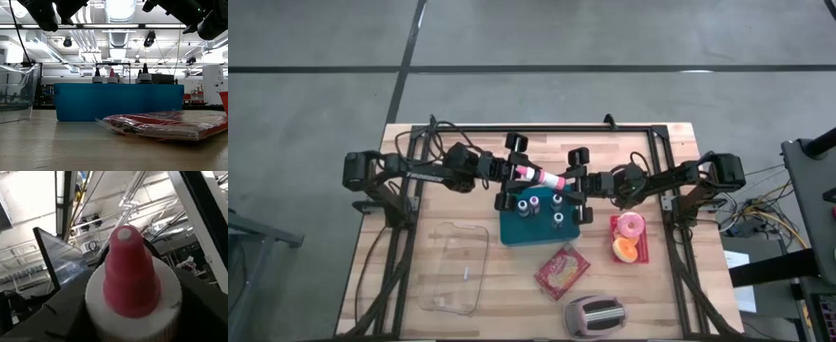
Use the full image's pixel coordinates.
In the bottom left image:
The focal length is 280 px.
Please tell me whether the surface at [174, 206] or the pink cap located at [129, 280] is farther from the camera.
The surface at [174, 206]
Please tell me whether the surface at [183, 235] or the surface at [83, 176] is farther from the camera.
The surface at [183, 235]
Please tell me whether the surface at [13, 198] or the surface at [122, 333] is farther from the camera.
The surface at [13, 198]
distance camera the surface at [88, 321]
About 0.08 m
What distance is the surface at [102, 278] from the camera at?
About 0.09 m
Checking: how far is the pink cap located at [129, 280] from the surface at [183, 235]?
About 5.54 m
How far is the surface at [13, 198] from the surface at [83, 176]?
About 0.94 m
